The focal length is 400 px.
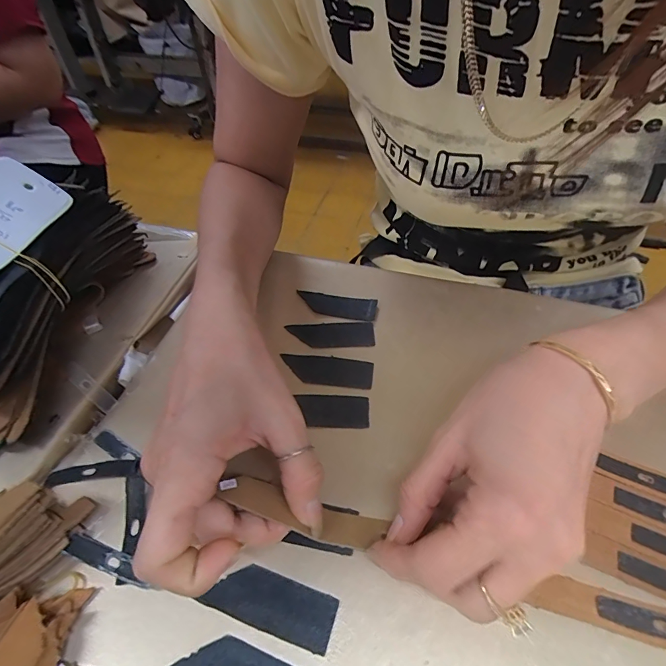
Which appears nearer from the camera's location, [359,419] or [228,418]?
[228,418]

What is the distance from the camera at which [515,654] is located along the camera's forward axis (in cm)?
17.6

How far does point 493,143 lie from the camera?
0.221 meters

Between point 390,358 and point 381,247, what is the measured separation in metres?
0.182

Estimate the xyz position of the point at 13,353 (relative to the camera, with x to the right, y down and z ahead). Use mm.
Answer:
(-187, 12, 236)

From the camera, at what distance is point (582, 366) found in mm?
180

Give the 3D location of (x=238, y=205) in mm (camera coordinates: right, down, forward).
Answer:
(-70, -95, 300)

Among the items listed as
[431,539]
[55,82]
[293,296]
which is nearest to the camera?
[431,539]

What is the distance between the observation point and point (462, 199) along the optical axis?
9.68 inches

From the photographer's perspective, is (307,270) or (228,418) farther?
(307,270)

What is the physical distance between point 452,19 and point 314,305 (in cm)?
19.7

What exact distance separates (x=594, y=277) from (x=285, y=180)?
292mm

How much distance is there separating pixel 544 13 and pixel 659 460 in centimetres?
23.8

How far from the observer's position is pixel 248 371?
0.193m

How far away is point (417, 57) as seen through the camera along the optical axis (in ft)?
0.658

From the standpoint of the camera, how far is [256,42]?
0.239m

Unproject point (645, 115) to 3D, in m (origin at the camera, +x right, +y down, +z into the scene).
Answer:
(0.149, -0.104, 0.193)

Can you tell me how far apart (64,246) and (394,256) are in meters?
0.279

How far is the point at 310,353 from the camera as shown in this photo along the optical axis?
0.959ft

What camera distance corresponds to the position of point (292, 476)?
194mm

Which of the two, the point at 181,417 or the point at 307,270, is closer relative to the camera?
the point at 181,417

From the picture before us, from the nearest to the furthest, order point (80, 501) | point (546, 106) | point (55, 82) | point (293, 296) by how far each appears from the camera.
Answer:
point (546, 106), point (80, 501), point (293, 296), point (55, 82)

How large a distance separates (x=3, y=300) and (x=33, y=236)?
56 millimetres
